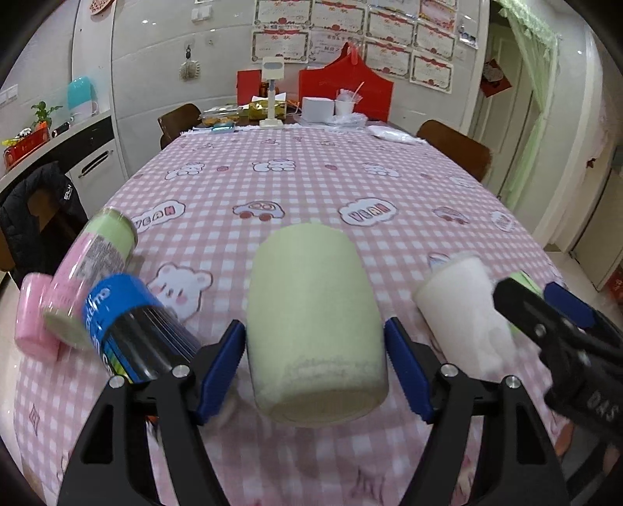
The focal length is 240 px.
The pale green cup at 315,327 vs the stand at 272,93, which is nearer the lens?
the pale green cup
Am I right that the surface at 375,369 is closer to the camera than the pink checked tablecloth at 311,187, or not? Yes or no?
yes
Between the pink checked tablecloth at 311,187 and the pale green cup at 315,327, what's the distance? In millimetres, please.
304 mm
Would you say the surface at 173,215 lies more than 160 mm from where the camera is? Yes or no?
yes
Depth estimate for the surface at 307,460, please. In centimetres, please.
11.2 cm
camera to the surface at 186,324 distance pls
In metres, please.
0.176 m
